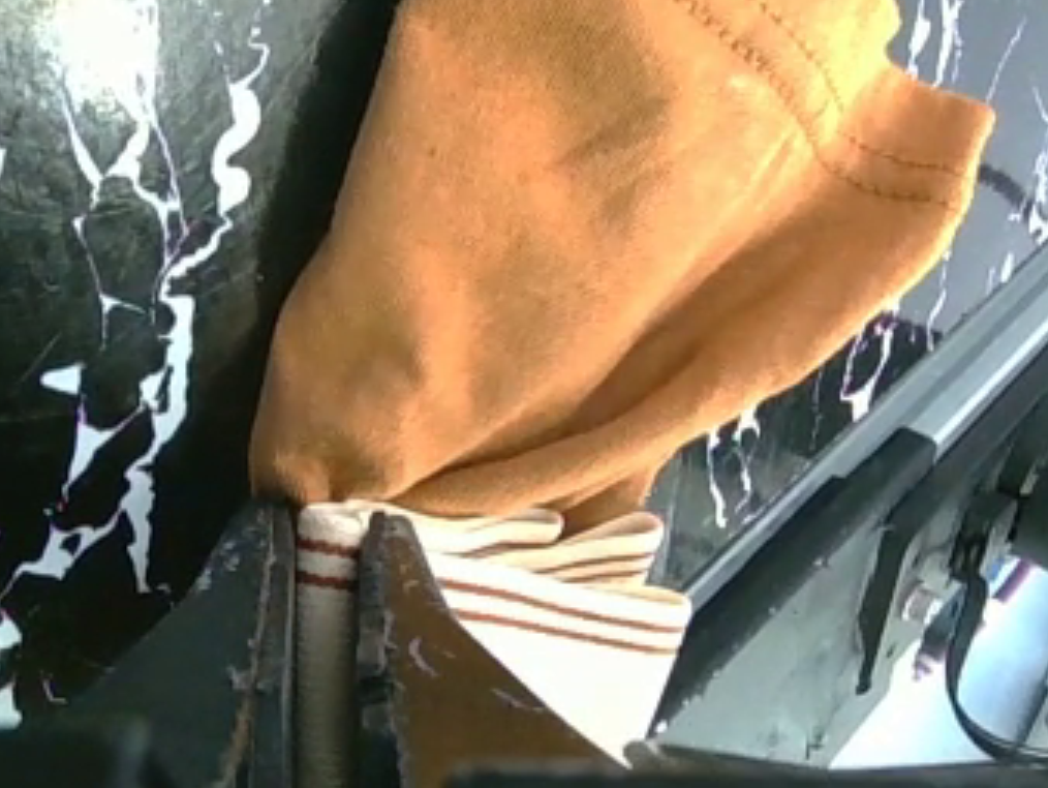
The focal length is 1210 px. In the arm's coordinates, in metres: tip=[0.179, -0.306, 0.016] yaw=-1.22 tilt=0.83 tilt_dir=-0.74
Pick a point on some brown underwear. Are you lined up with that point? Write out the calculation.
Brown underwear: pixel (658, 144)
Going straight down, the gripper lands at: (289, 498)
Offset right in the picture ≈ 0.031 m
Offset up in the picture ≈ 0.047 m
Picture right, in the arm's axes = (cos(yaw), sin(yaw)) = (cos(-1.22), sin(-1.22)) = (0.344, -0.939)
Picture up, in the arm's axes = (-sin(yaw), cos(yaw)) = (0.939, 0.344)
Move = offset right × picture right + offset up × picture up = 0.031 × (0.344, -0.939) + 0.047 × (0.939, 0.344) = (0.055, -0.013) m
Target = tip + move = (0.179, -0.306) + (0.055, -0.013) = (0.234, -0.319) m
Length of the move = √(0.055² + (-0.013)²) = 0.057 m
Lined up (within 0.02 m)? 0.057 ≥ 0.02, so no
